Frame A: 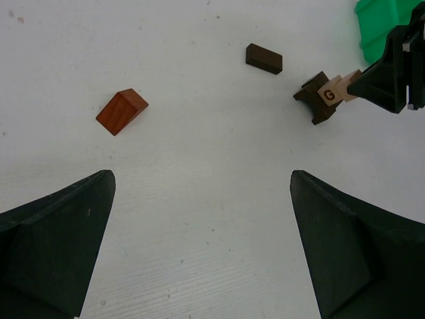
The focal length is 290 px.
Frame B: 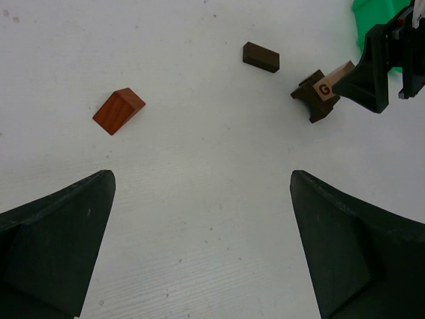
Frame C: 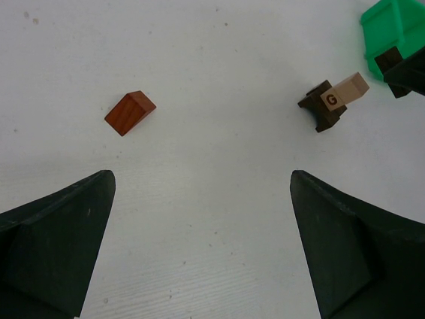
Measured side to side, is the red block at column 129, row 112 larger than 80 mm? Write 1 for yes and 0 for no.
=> 0
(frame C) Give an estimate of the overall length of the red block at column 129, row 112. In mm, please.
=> 57 mm
